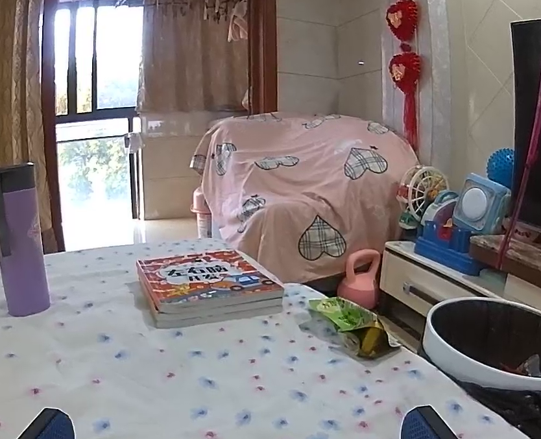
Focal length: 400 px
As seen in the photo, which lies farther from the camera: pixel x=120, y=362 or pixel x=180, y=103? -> pixel x=180, y=103
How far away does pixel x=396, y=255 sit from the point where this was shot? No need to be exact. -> 5 ft
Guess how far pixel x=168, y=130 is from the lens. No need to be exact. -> 12 ft
